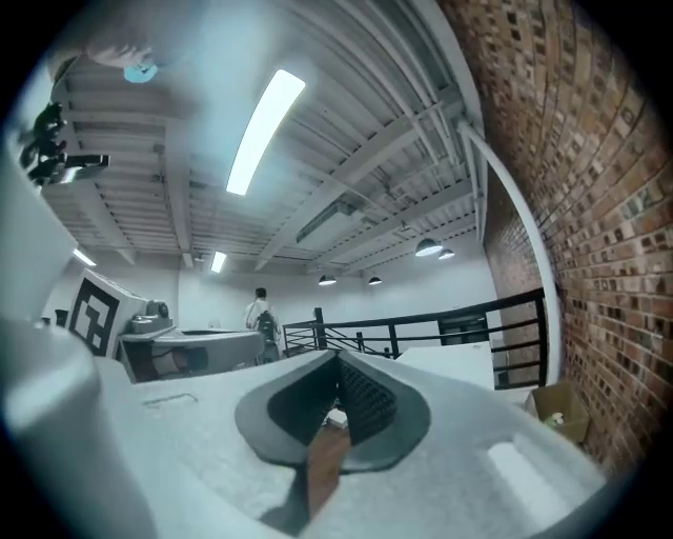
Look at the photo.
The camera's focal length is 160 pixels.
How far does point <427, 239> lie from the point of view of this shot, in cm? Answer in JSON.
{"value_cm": 260.8}
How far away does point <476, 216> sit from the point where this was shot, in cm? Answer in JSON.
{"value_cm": 286.4}
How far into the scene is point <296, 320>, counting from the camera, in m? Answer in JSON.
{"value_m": 5.047}
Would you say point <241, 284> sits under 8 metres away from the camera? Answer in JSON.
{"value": true}
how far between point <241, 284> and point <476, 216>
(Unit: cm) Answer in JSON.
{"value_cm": 637.1}
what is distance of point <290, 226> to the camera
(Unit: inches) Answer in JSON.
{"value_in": 113.9}
